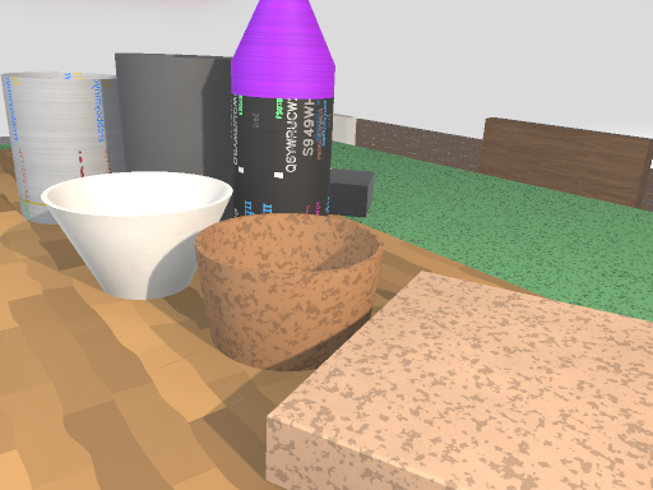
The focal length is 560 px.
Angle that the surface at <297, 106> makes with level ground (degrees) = 90
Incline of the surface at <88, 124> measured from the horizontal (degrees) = 90
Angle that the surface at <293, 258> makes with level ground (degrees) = 82
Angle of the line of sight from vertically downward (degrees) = 71
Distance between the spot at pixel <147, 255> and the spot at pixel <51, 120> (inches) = 6.7
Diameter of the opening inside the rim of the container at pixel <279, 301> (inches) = 3.1
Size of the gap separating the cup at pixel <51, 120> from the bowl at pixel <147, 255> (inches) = 3.0
